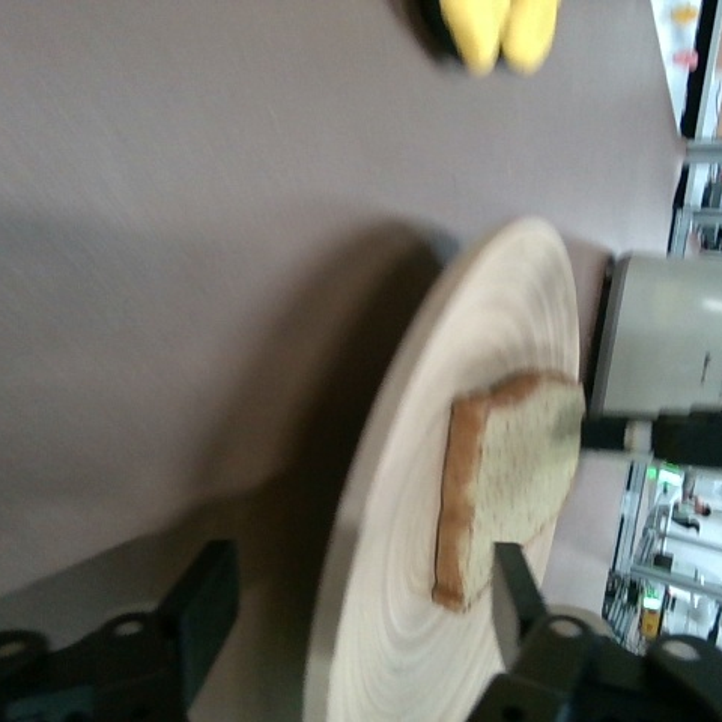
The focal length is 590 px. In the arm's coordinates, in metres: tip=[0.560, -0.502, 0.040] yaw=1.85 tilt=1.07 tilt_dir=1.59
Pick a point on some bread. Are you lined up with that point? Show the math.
Bread: pixel (513, 432)
Spot straight below the gripper: (357, 585)
Error right in the picture ≈ 0.139 m
Error up in the picture ≈ -0.009 m, after correcting for the viewing angle (in raw pixels, the point is above the landing spot)
Picture right, in the arm's axes = (cos(yaw), sin(yaw)) = (cos(1.85), sin(1.85)) = (-0.276, 0.961)
Picture up, in the arm's axes = (-sin(yaw), cos(yaw)) = (-0.961, -0.276)
Move = error right · picture right + error up · picture up = 0.139 · (-0.276, 0.961) + (-0.009) · (-0.961, -0.276) = (-0.030, 0.136) m
New position = tip + move = (0.560, -0.502) + (-0.030, 0.136) = (0.530, -0.366) m
Length of the move = √((-0.030)² + 0.136²) = 0.139 m
Lined up (within 0.02 m)? 0.139 ≥ 0.02, so no
